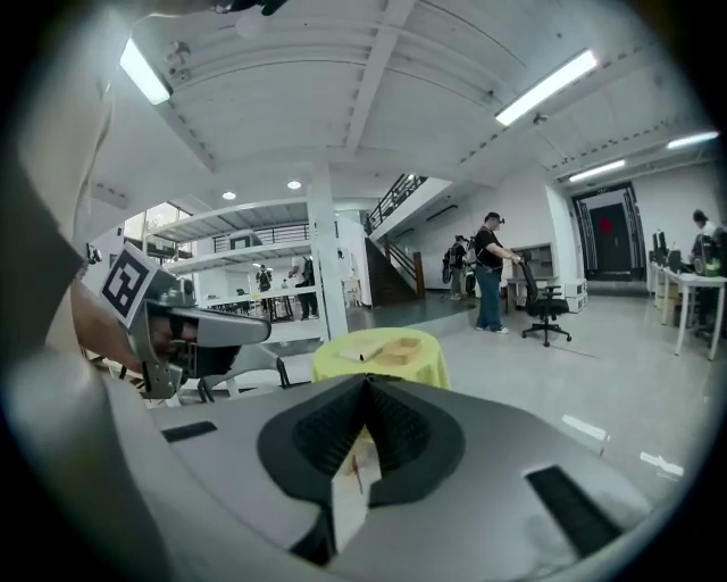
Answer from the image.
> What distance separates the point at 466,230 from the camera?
Approx. 3.96m
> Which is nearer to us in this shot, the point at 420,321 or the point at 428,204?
The point at 420,321
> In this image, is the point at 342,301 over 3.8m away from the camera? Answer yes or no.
No
